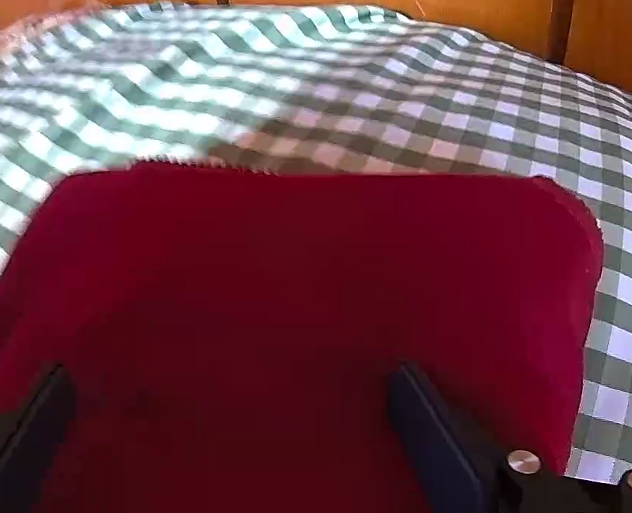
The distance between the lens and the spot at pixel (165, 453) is 111 mm.
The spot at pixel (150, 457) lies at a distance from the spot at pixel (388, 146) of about 206 mm.
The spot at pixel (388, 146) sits 258 mm from the camera.
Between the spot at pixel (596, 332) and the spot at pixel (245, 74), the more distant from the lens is the spot at pixel (245, 74).
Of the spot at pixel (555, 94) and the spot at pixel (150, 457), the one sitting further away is the spot at pixel (555, 94).
